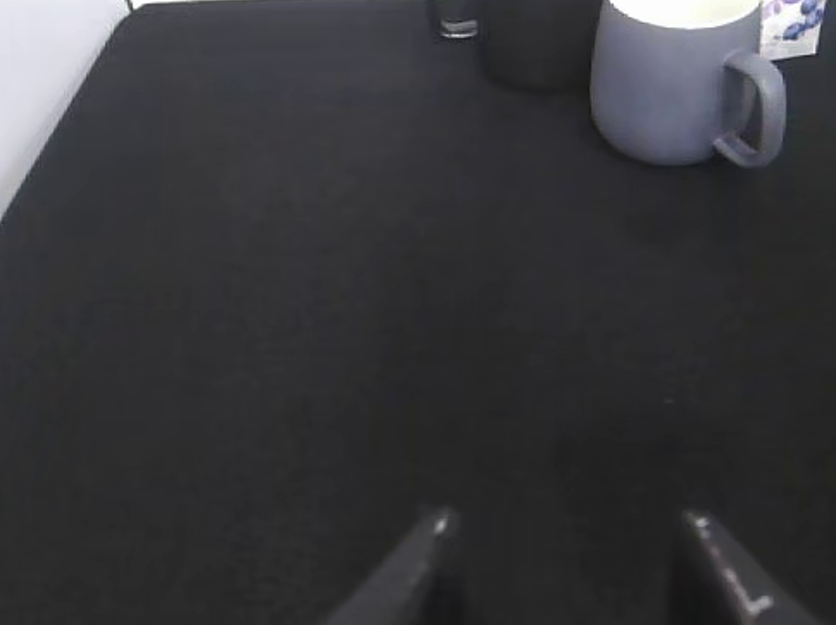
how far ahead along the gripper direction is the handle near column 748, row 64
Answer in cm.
Still 32.9 centimetres.
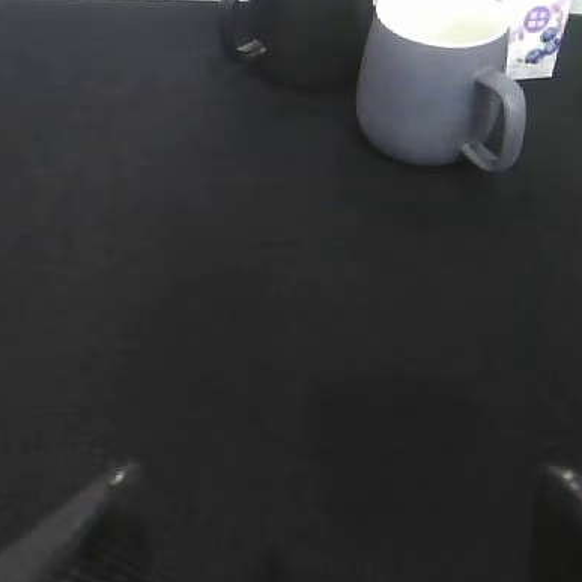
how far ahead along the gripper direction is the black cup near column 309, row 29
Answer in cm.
Still 41.5 centimetres.
